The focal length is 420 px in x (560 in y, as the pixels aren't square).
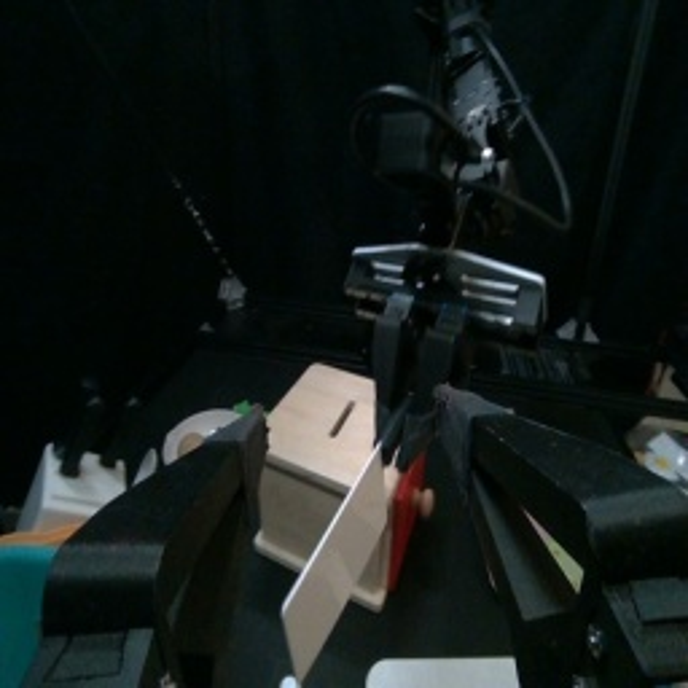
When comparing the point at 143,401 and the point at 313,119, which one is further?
the point at 313,119

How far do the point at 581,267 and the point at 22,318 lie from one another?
0.886 metres

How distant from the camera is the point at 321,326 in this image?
2.727 feet

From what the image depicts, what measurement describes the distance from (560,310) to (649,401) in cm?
22.9

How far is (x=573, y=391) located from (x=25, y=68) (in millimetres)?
783

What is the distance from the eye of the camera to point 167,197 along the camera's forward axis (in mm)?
667

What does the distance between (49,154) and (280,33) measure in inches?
18.25

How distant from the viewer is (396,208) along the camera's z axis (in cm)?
83.0

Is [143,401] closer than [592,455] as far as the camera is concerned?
No

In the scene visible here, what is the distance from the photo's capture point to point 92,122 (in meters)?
0.519

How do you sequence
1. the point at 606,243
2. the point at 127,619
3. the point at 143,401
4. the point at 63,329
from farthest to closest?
the point at 606,243 > the point at 143,401 > the point at 63,329 > the point at 127,619

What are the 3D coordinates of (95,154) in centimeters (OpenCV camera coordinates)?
(-30.6, -18.4, 52.6)

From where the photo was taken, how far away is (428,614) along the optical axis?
0.391 m

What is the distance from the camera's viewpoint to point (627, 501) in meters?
0.074

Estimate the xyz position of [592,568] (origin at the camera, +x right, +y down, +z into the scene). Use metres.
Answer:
(0.045, 0.029, 0.072)

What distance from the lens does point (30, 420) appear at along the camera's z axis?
0.456 m

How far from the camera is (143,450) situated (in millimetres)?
560

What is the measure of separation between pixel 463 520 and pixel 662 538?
430mm

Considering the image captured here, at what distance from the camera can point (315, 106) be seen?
79.5cm

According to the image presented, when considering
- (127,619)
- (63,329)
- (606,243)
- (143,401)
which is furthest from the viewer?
(606,243)

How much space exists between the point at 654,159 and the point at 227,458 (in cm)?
89.3

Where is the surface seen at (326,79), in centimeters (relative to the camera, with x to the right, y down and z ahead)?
(-1.9, -37.6, 77.9)

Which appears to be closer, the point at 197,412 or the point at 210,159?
the point at 197,412
